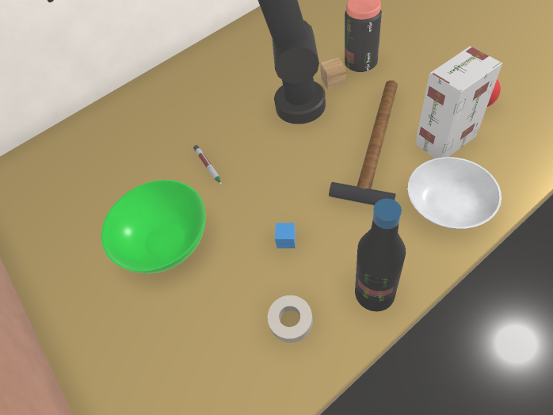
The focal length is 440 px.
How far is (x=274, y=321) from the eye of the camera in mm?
658

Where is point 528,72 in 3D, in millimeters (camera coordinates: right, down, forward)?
(511, -274, 904)

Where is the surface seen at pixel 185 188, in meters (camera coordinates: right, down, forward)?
(-0.158, -0.034, 0.768)

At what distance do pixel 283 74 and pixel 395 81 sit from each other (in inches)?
9.92

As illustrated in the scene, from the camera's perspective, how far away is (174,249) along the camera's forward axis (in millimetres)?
765

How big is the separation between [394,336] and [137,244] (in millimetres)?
451

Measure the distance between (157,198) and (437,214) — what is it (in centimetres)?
48.7

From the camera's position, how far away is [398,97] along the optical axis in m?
0.91

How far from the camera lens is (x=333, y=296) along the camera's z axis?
27.13 inches

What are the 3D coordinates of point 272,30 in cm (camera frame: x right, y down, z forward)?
(-0.8, -30.3, 75.1)

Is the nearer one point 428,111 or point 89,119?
point 428,111

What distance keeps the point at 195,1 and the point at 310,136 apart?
1.493ft

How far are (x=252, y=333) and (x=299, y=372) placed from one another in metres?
0.09

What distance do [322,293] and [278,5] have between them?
1.515 ft

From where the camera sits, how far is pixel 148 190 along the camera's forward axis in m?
0.79

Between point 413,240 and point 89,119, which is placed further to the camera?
point 89,119

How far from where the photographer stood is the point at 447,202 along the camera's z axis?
0.75 meters

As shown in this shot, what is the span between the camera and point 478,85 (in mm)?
692

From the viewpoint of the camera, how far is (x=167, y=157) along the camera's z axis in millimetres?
894

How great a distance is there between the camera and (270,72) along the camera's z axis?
1.00 meters
